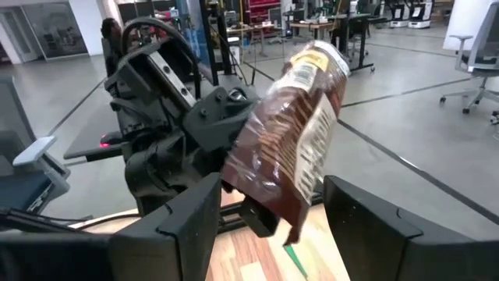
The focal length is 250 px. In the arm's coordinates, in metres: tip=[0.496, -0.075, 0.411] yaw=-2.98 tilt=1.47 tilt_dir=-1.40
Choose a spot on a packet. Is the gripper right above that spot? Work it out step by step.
Packet: at (296, 140)
Where the gripper would land: (274, 192)
Error right in the picture ≈ 0.014 m
Error up in the picture ≈ 0.021 m
Picture right, in the arm's axes = (cos(yaw), sin(yaw)) = (cos(-2.98), sin(-2.98)) = (-0.987, -0.161)
Picture up, in the arm's axes = (-sin(yaw), cos(yaw)) = (0.161, -0.987)
Move = error right × picture right + error up × picture up = 0.014 × (-0.987, -0.161) + 0.021 × (0.161, -0.987) = (-0.010, -0.023) m
Goal = tip + move = (0.496, -0.075) + (-0.010, -0.023) = (0.486, -0.098) m
Length of the move = √((-0.010)² + (-0.023)²) = 0.025 m
Lined up (within 0.02 m)? 0.025 ≥ 0.02, so no
